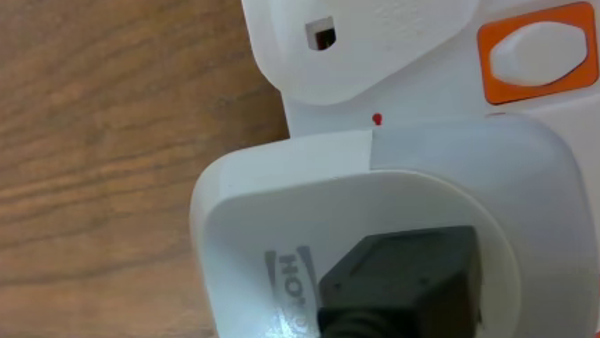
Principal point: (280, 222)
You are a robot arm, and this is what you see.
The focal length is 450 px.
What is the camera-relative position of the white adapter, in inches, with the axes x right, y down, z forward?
0.2, 0.0, 2.8
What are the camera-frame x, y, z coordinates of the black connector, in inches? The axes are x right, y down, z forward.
0.4, 0.3, 1.7
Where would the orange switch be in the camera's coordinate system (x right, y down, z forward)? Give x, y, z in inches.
1.9, -1.3, 3.3
